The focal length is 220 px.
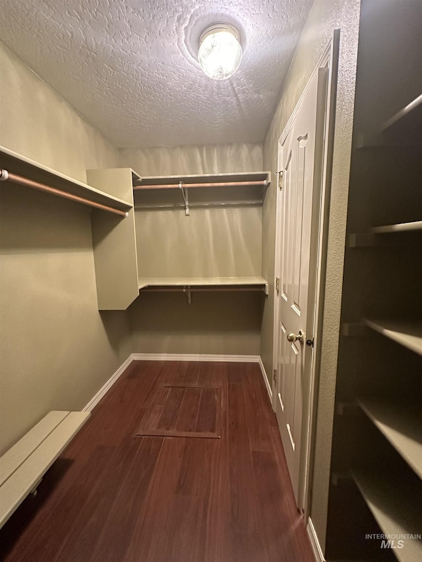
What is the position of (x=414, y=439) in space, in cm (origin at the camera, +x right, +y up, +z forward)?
(59, -46, 64)

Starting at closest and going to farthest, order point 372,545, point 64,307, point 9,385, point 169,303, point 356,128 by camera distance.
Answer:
point 356,128 < point 372,545 < point 9,385 < point 64,307 < point 169,303

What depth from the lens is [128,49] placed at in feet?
4.32

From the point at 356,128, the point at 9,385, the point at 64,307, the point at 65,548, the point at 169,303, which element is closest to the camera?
the point at 356,128

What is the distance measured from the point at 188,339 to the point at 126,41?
2.66 meters

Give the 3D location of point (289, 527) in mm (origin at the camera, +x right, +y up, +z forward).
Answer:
(406, -1281, 1138)

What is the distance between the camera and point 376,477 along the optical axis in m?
0.86

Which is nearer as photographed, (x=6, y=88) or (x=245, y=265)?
(x=6, y=88)

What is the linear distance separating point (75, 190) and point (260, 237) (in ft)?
6.07

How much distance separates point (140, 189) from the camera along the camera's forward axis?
2385 millimetres

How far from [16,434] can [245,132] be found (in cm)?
301

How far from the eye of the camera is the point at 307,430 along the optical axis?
1.09 metres

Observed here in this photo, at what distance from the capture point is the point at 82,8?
1.10m

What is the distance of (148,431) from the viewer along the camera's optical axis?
175 cm

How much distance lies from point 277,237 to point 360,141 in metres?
1.03

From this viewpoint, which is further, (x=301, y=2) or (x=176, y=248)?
(x=176, y=248)

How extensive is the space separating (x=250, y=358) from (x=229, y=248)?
1.40 m

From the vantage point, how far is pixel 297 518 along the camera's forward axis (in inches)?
46.3

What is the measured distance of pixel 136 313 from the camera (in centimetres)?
282

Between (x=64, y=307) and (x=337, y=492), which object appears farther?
(x=64, y=307)

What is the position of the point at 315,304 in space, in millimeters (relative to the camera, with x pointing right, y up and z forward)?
(478, -105, 1001)

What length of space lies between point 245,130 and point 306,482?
9.05 feet

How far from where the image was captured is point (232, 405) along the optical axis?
6.64 ft
